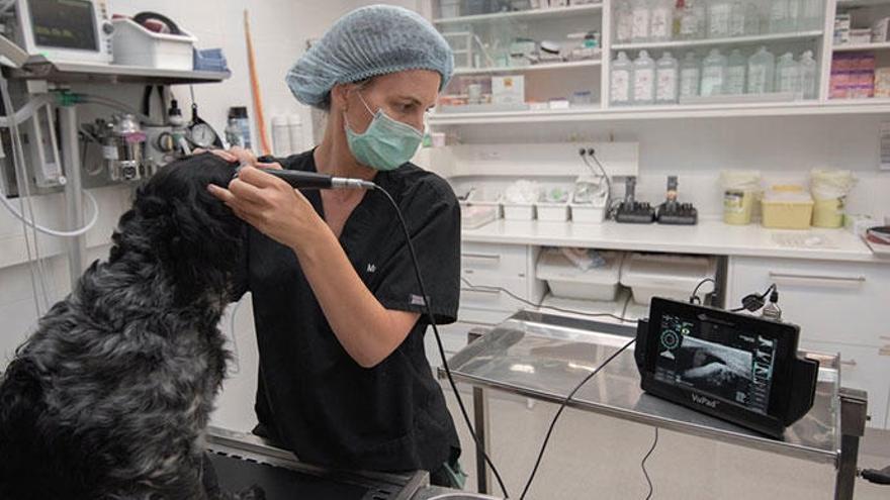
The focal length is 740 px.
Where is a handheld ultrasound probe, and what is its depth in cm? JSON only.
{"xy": [316, 180], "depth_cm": 102.0}
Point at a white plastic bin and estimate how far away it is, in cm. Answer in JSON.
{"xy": [666, 276], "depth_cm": 250.9}
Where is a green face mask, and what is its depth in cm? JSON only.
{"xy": [383, 141], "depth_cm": 118.1}
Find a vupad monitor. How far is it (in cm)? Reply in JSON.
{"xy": [726, 365], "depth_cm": 131.2}
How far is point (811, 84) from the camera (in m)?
2.493
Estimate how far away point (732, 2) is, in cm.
255.7
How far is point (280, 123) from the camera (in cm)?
246.6
